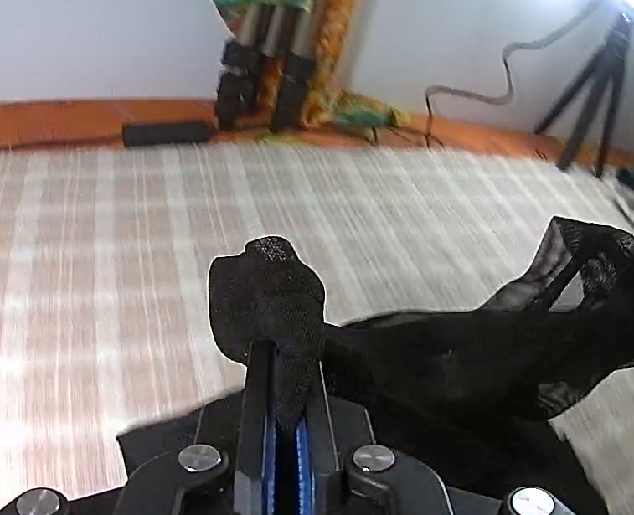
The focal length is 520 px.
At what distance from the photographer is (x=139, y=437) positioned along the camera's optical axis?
0.688ft

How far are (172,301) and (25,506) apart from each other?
222 mm

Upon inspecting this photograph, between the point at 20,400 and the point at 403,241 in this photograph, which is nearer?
the point at 20,400

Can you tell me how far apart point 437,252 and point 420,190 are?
80 mm

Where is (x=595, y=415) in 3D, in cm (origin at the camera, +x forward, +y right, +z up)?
(28.8, 18.1, -10.4)

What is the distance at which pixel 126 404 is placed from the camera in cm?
22.4

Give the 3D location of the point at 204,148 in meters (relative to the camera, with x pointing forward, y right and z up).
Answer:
(0.399, -0.090, 0.087)

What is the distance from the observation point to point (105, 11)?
0.37 metres

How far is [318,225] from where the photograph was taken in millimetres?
363

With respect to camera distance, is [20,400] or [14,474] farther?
[20,400]

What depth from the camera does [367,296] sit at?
322 mm

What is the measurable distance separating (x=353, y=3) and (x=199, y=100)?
169mm

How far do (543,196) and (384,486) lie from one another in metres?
0.50

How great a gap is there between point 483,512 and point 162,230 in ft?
0.93

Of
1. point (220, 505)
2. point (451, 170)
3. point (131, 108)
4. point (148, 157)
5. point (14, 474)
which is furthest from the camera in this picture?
point (451, 170)

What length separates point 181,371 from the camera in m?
0.25

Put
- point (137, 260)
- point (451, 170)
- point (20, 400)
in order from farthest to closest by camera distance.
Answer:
point (451, 170)
point (137, 260)
point (20, 400)

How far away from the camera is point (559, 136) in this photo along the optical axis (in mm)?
660

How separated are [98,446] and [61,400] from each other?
0.099ft

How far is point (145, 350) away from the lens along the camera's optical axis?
250mm

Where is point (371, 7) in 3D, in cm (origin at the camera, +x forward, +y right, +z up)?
(45.4, 5.7, 24.0)

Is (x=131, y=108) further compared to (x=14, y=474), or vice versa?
(x=131, y=108)

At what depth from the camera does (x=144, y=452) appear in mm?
205
